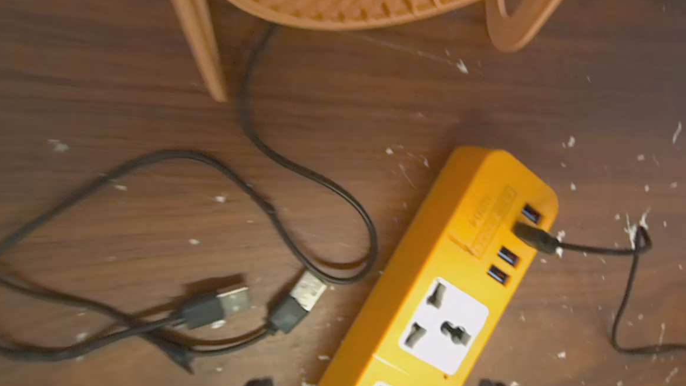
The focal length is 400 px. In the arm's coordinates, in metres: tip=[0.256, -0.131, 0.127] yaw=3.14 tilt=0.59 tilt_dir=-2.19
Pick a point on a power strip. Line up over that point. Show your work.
Power strip: at (418, 320)
Going straight down, the gripper lands at: (294, 267)
Error right in the image ≈ 0.051 m
Error up in the image ≈ -0.021 m
Image right, in the arm's axes = (cos(yaw), sin(yaw)) = (cos(3.14), sin(3.14)) = (-1.000, 0.002)
Image up, in the arm's axes = (-sin(yaw), cos(yaw)) = (-0.002, -1.000)
Move = error right * image right + error up * image up = 0.051 * (-1.000, 0.002) + (-0.021) * (-0.002, -1.000) = (-0.051, 0.021) m
Goal = tip + move = (0.256, -0.131) + (-0.051, 0.021) = (0.205, -0.110) m
Length of the move = sqrt((-0.051)^2 + 0.021^2) = 0.055 m
Already lined up (within 0.02 m)? 0.055 >= 0.02, so no
